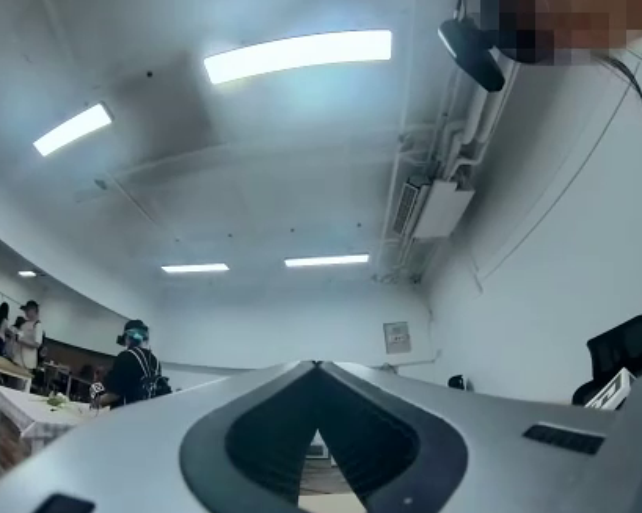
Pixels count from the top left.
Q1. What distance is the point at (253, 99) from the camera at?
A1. About 208.4 centimetres from the camera.

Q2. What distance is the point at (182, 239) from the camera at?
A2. About 390.1 centimetres from the camera.

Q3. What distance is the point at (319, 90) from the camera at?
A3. About 202.8 centimetres from the camera.

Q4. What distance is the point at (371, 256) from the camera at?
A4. About 446.5 centimetres from the camera.

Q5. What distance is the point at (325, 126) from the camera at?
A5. About 236.8 centimetres from the camera.

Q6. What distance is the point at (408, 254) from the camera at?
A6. About 408.9 centimetres from the camera.

